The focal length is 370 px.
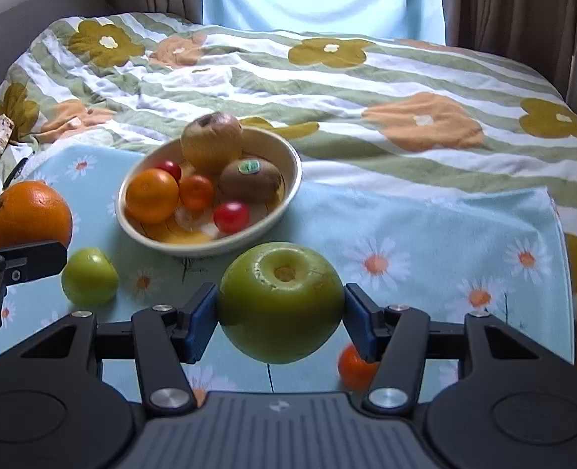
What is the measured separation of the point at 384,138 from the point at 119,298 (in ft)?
1.971

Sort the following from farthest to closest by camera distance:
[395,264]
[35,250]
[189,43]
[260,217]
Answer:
[189,43], [260,217], [395,264], [35,250]

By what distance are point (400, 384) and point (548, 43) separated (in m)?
1.518

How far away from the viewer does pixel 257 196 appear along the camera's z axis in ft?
1.193

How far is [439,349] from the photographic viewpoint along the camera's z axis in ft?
0.298

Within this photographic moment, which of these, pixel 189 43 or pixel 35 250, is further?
pixel 189 43

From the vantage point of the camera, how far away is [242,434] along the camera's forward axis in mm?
52

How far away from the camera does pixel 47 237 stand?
0.537ft

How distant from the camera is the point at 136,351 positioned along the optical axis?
7.7 cm

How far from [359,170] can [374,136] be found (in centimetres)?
10.0

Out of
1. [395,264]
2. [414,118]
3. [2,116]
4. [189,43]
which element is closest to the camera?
[395,264]

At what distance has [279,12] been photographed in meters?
1.457

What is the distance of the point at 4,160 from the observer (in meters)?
0.867

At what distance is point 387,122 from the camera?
79.0 centimetres

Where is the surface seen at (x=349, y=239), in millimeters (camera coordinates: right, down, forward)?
(57, 5, 346)

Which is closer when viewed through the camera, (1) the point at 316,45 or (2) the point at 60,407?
(2) the point at 60,407

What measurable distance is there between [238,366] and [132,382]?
8.7cm

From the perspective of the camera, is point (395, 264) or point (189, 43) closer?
point (395, 264)

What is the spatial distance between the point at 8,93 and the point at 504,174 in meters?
1.477

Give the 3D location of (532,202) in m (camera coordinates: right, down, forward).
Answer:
(0.270, -0.029, 0.345)

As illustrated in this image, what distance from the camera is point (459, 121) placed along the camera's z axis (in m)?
0.764

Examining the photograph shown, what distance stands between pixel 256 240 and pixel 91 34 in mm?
1314

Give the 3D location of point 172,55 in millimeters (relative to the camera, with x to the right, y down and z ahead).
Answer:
(-433, -663, 1221)
